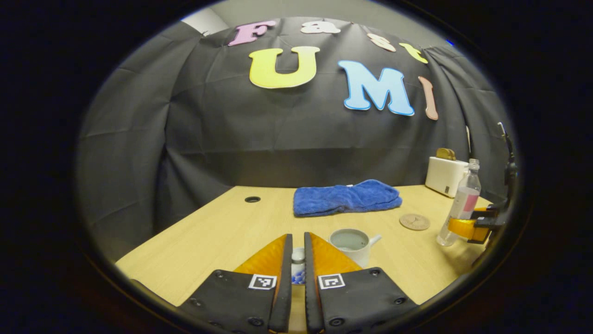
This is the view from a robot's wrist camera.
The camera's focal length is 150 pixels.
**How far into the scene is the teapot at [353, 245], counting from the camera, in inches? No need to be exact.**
8 inches.

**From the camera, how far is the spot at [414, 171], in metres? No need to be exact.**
About 0.60 metres.

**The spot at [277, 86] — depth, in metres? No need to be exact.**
Approximately 0.55 metres.

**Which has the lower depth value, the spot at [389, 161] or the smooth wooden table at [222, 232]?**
The smooth wooden table at [222, 232] is closest.

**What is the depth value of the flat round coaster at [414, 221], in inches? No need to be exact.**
Depth: 11 inches.

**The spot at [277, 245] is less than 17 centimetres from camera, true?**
Yes.

